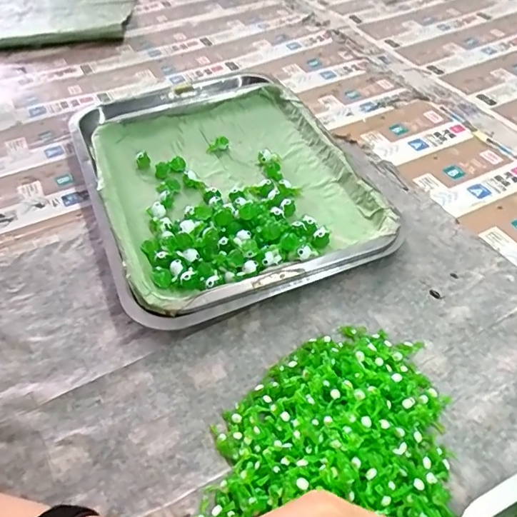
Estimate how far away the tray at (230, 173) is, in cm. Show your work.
Opposite edges: (118, 297), (398, 214)
Real size ≈ 30.9 cm
Apparent size = √((398 - 118)² + (297 - 214)²) = 292 px
Focal length ≈ 470 px
Depth = focal length × real size / apparent size = 470 × 30.9 / 292 = 49.7 cm
